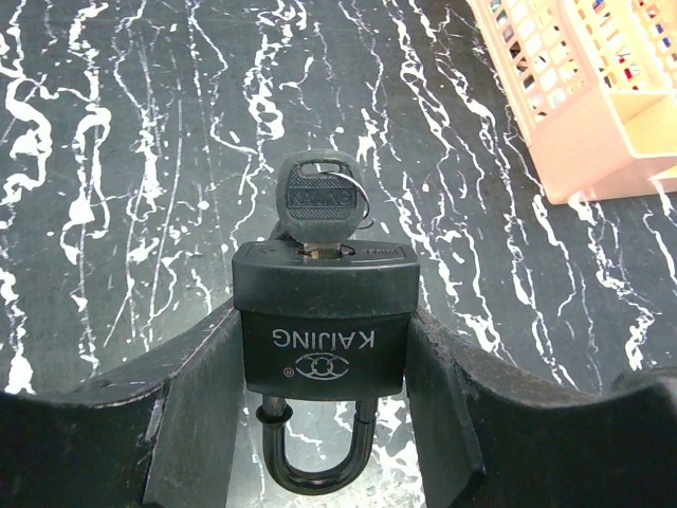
Pixel <556, 240> appears at a camera distance of 0.389m.
Pixel <648, 55> appears at a camera distance of 0.378m.
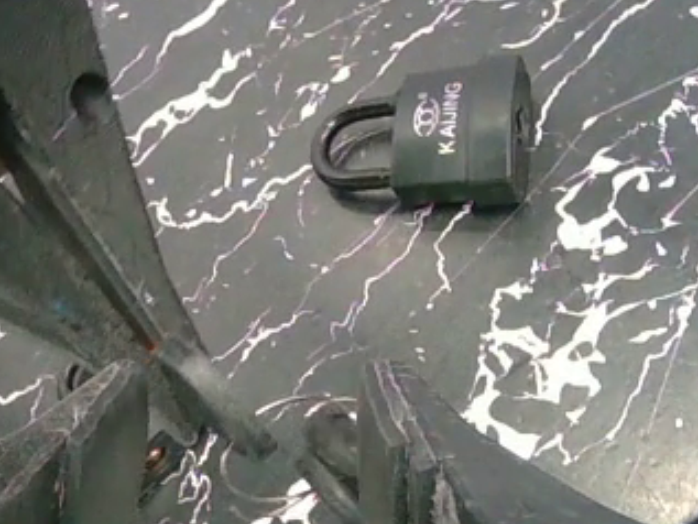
Pixel <461, 216> appears at a camera distance of 0.342m.
Pixel <227, 181> appears at a camera distance of 0.388m.
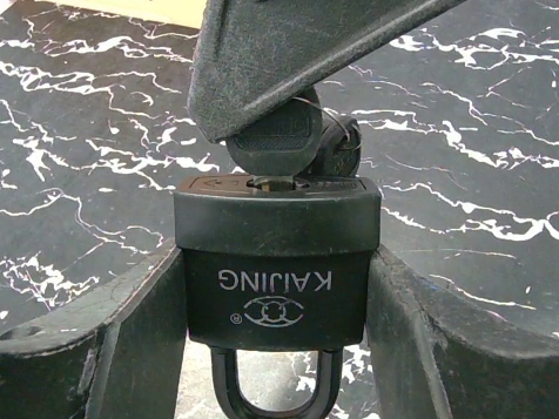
Pixel <130, 364> appears at a camera distance of 0.088m.
Pixel <269, 81> appears at a camera distance of 0.111m.
